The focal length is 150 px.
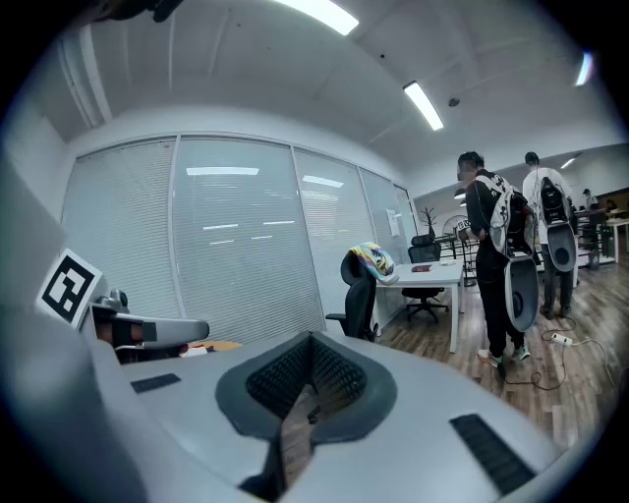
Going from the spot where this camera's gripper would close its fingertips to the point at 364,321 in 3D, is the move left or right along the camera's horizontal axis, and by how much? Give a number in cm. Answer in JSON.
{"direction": "right", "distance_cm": 24.8}

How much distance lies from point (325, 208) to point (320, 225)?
206 mm

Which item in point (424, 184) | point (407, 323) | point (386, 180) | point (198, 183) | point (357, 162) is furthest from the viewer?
point (424, 184)

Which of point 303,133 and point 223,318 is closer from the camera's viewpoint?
point 223,318

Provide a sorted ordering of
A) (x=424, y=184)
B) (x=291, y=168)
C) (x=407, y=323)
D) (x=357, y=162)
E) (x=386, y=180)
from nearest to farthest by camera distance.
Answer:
(x=291, y=168), (x=407, y=323), (x=357, y=162), (x=386, y=180), (x=424, y=184)

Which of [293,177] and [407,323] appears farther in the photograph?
[407,323]

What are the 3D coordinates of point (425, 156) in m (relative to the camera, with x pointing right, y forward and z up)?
(2.536, 2.591, 2.255)

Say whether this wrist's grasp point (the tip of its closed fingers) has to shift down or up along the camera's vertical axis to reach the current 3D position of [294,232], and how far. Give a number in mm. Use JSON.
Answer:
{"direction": "up", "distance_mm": 243}

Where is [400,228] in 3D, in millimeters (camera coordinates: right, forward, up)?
(1527, 2419, 466)

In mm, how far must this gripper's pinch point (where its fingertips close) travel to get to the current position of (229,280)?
1012

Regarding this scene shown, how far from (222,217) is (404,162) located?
4094mm

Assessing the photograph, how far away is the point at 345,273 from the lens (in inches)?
24.86

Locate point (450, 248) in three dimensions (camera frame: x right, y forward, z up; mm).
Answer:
(2827, 2462, 134)

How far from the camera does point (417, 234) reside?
3010 millimetres

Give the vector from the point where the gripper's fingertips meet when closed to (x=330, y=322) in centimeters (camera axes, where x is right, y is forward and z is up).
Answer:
(16.1, 125.5, -60.9)

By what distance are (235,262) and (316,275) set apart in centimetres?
69.8

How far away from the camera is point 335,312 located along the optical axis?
1.407 meters

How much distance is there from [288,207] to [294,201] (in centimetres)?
9.1

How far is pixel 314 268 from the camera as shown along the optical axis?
1337 mm

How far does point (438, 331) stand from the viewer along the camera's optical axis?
50.53 inches

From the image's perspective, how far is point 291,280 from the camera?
1.193 m

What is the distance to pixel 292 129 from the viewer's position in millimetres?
1369

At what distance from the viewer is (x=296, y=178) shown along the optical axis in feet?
4.360

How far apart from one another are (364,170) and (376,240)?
109.3 cm

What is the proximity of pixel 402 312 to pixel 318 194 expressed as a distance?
2.091 metres

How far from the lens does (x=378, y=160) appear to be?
2371 mm

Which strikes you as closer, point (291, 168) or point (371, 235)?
point (291, 168)
